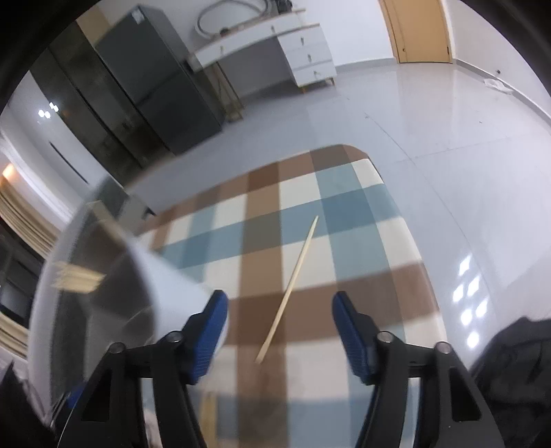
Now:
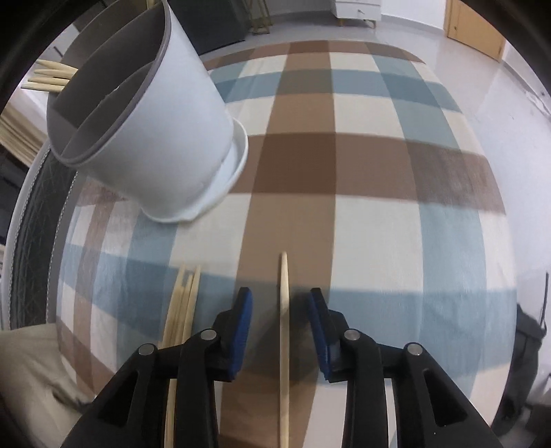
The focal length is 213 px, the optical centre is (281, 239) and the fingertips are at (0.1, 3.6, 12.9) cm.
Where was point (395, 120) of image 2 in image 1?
[330, 261]
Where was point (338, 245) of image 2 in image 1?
[290, 376]
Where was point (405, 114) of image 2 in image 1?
[339, 251]
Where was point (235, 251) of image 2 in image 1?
[233, 382]
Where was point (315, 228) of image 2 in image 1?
[276, 367]
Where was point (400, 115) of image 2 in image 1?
[335, 254]
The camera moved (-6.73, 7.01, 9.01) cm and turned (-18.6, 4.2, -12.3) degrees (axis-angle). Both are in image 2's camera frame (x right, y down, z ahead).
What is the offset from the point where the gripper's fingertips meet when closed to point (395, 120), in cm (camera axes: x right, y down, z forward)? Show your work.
Match in image 1: (330, 261)
Lens distortion: too large to triangulate
Depth by eye ≈ 15.8 cm
Right of the camera ≈ 10.9 cm
Down from the camera ≈ -11.3 cm
From the fingertips = (right, down, depth) - fingertips = (10.9, -11.3, 15.8) - (0.1, 3.6, 12.9) = (10.8, -14.9, 2.9) cm
Is that point where the fingertips would close? no
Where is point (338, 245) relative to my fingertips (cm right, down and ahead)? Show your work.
Match in image 1: (290, 376)
Lens distortion: large, but it mostly cancels out here
Without the rotation = (290, 376) rotated by (18.6, -4.2, 12.3) degrees = (255, 291)
Parallax in x = 255 - 338 = -83 px
Pixels from centre = 255 - 281 = -26 px
Depth = (focal length * move right - pixels from centre * move ahead) / parallax = (213 * (-6.73) - (-26) * 9.01) / (-83) = (-1433.49 - (-234.26)) / (-83) = -1199.23 / (-83) = 14.4 cm
Right of the camera = (x - centre x) * depth / focal length = (338 - 281) * 14.4 / 213 = 3.9 cm
Down from the camera = (y - centre y) * depth / focal length = (245 - 239) * 14.4 / 213 = 0.4 cm
From the fingertips = (right, down, depth) - fingertips = (3.9, 0.4, 14.4) - (0.1, 3.6, 12.9) = (3.8, -3.2, 1.5) cm
Is that point where the fingertips would close? no
